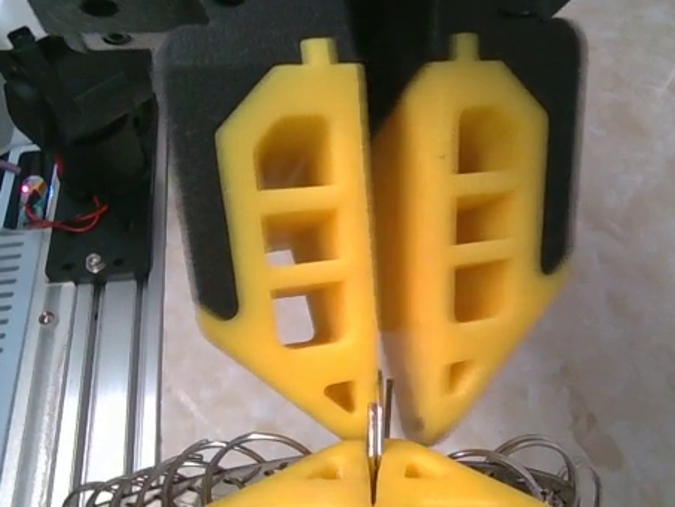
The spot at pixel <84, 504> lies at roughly 13.5 inches from the camera.
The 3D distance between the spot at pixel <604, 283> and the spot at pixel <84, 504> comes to 15.2 inches.
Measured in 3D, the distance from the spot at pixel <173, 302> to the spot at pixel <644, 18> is 24.2 inches.
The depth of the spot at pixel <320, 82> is 3.1 inches.
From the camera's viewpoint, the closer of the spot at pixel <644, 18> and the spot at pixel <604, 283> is the spot at pixel <604, 283>.
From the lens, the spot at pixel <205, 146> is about 3.1 inches away.
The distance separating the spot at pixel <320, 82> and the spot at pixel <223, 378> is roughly 13.3 inches.
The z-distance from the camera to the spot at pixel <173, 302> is 16.6 inches.
